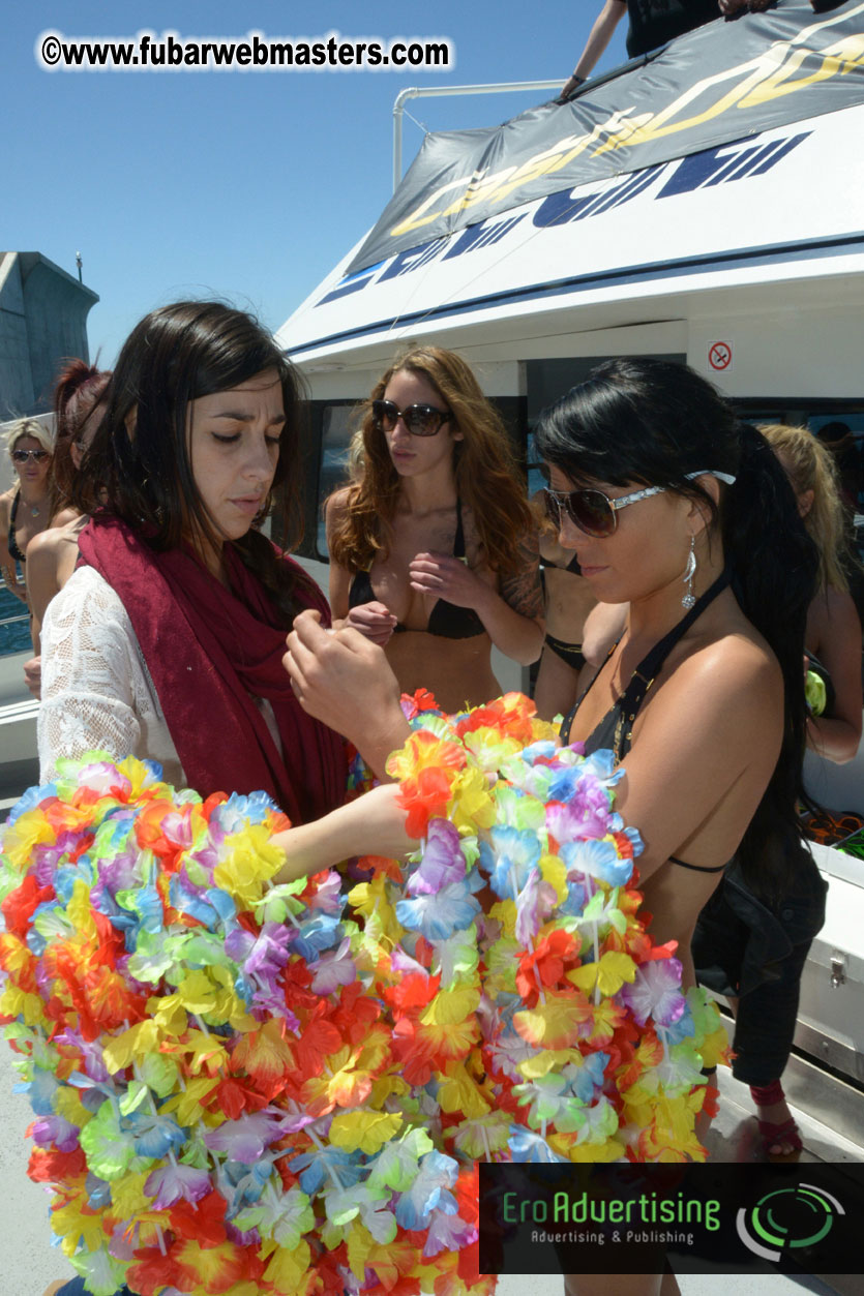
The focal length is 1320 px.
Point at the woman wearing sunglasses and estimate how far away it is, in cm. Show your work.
Location: (688, 625)
Edges: (652, 360), (688, 977)
Size in the image = sqrt((688 - 652)^2 + (977 - 360)^2) = 618 px
Actual size ≈ 68.4 cm
Distance = focal length * actual size / size in the image = 1320 * 68.4 / 618 = 146.1 cm
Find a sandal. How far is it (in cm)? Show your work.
Location: (777, 1127)
Edges: (765, 1085), (787, 1162)
Size in the image = sqrt((787 - 765)^2 + (1162 - 1085)^2) = 80 px
Actual size ≈ 12.6 cm
Distance = focal length * actual size / size in the image = 1320 * 12.6 / 80 = 207.9 cm
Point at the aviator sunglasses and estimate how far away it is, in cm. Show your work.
Location: (602, 506)
Edges: (547, 516), (733, 477)
Size in the image = sqrt((733 - 547)^2 + (516 - 477)^2) = 190 px
Actual size ≈ 21.1 cm
Distance = focal length * actual size / size in the image = 1320 * 21.1 / 190 = 146.6 cm
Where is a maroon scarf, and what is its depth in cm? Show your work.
Location: (220, 671)
Edges: (117, 518), (317, 817)
Size in the image = sqrt((317 - 117)^2 + (817 - 518)^2) = 360 px
Actual size ≈ 39.7 cm
Distance = focal length * actual size / size in the image = 1320 * 39.7 / 360 = 145.6 cm
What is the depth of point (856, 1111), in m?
2.17
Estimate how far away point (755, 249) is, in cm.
222.2
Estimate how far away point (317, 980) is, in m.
1.33
